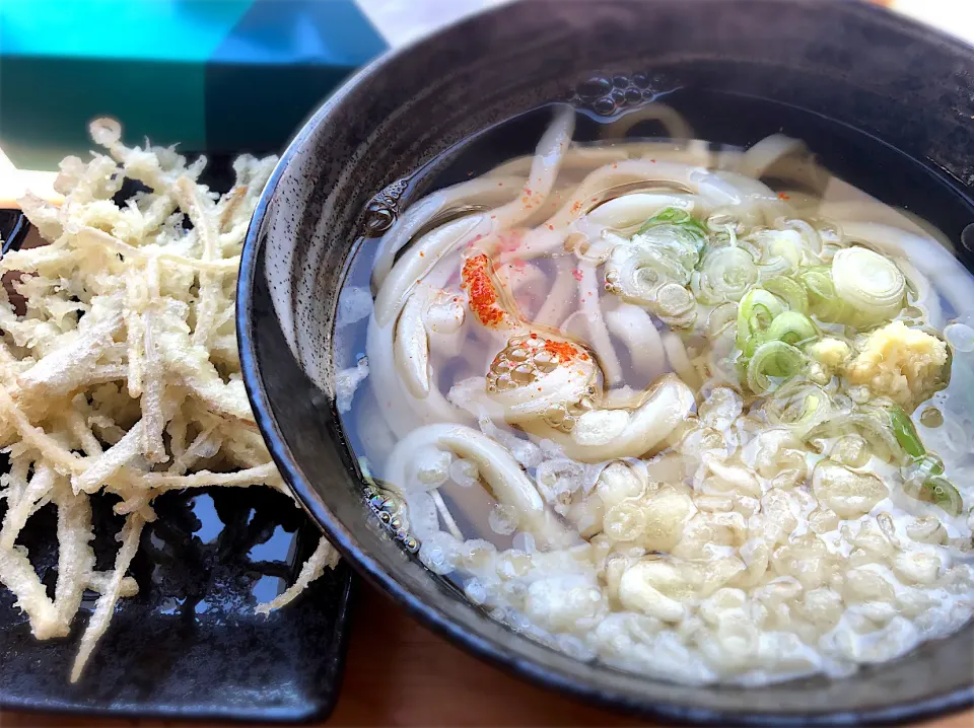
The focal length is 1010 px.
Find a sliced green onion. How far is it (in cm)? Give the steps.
Location: (868, 283)
Edge pixels: (836, 252), (898, 312)
Span in pixels = sqrt((898 - 836)**2 + (312 - 252)**2) = 86 px
Actual span ~ 1.9 cm
Depth = focal length * actual span / span in pixels = 1010 * 1.9 / 86 = 22.3 cm
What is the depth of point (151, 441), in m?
0.225
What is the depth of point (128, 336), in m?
0.233
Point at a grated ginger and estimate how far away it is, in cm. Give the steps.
Location: (900, 364)
Edge pixels: (849, 362), (946, 363)
Span in pixels = sqrt((946 - 849)**2 + (363 - 362)**2) = 97 px
Actual span ~ 2.0 cm
Depth = focal length * actual span / span in pixels = 1010 * 2.0 / 97 = 20.8 cm
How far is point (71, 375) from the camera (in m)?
0.229
